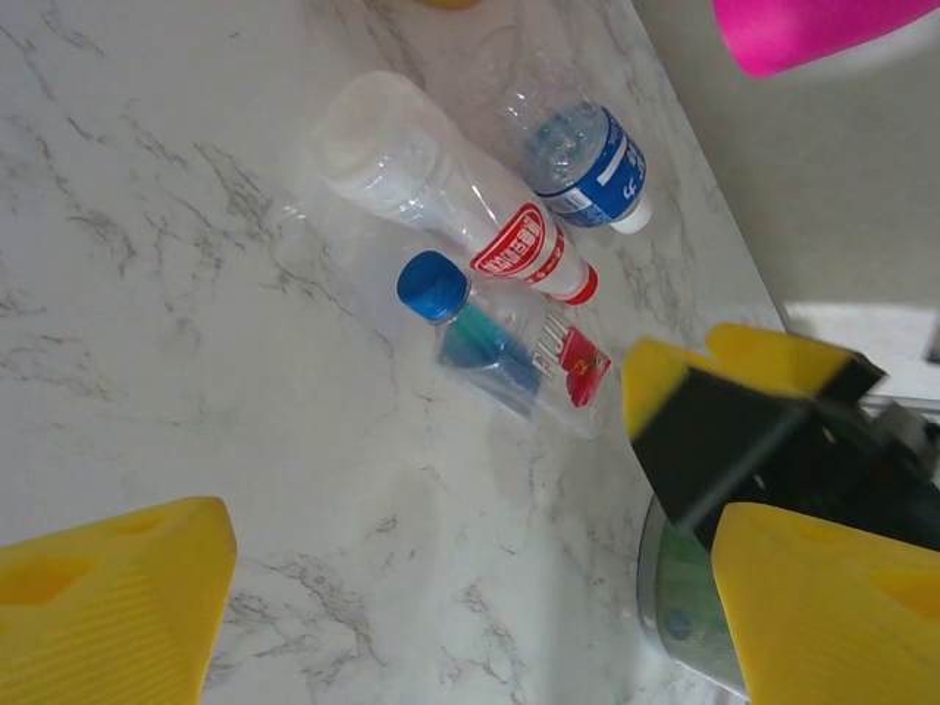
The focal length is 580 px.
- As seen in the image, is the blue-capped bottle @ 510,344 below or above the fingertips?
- The blue-capped bottle @ 510,344 appears above the fingertips in the image.
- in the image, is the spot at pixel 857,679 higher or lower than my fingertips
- The spot at pixel 857,679 is lower in the image.
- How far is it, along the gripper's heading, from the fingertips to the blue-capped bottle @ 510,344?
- 7.6 in or so.
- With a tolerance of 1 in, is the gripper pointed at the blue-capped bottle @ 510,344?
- No.
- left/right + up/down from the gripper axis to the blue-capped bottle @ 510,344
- Shift 0.7 in right and 2.8 in down.
